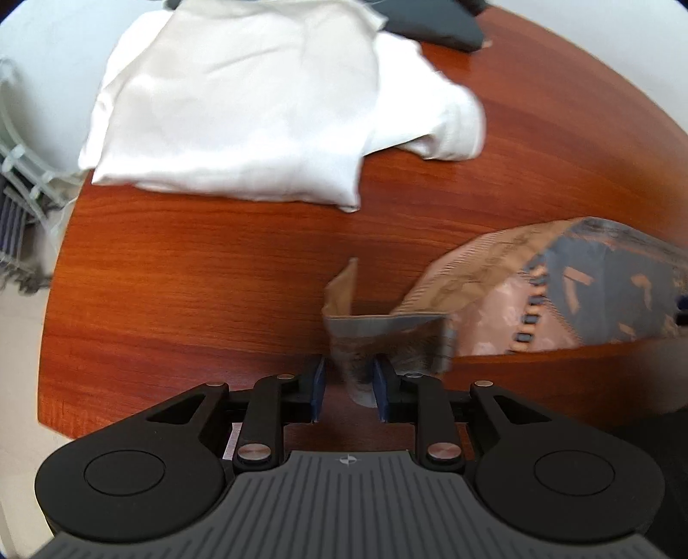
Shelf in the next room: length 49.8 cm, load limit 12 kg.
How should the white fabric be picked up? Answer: Pinch a fold or loose edge gently and lift it slowly so it doesn't drag or snag.
Quick one: the spot at 614,292 or the spot at 257,107, which is farther out from the camera? Answer: the spot at 614,292
Hey, which is nearer the camera, the spot at 560,359 or the spot at 493,72? Answer: the spot at 560,359
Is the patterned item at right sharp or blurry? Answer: Blurry
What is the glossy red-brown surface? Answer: It is a wooden tabletop with rounded edges.
What is the direct line distance between the spot at 262,400 and the spot at 257,107 (centimetres)? Answer: 16.0 cm
The spot at 194,325 vs the spot at 262,400: is the first one nearer the camera? Write 1 for yes and 0 for no. Answer: 0
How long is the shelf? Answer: The shelf is 49.8 cm long.
